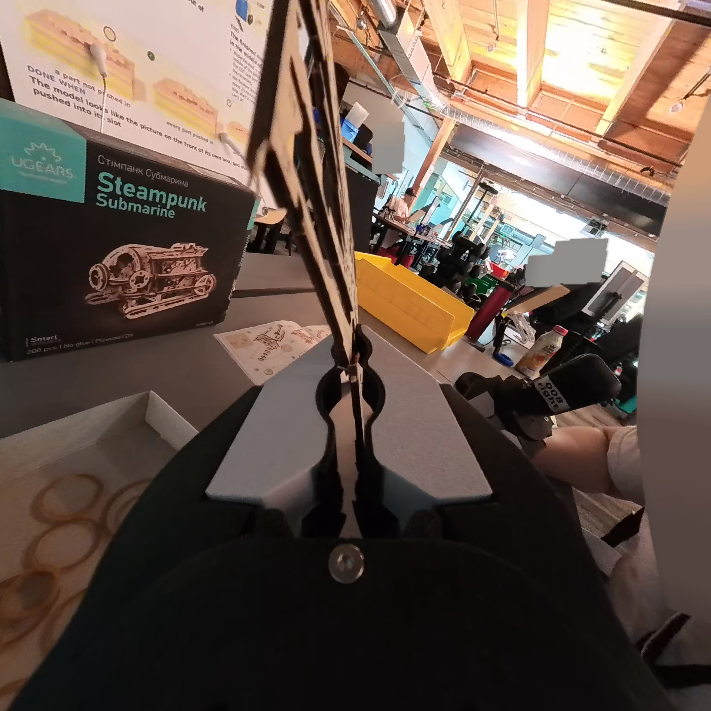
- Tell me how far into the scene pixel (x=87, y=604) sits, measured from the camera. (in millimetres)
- 49 mm
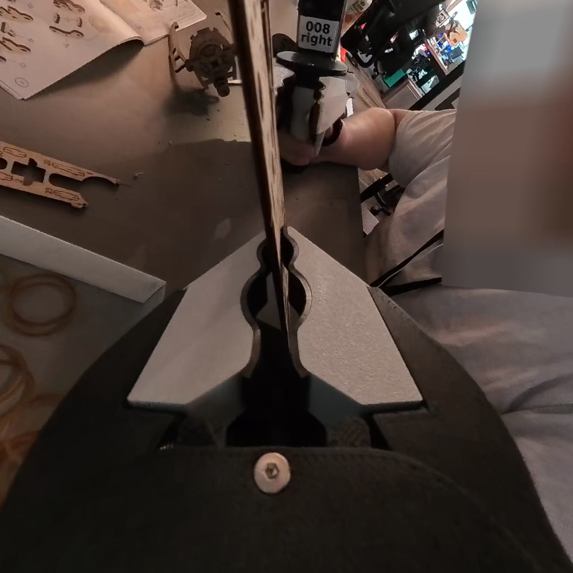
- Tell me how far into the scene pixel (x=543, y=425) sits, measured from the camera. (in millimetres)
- 235 mm
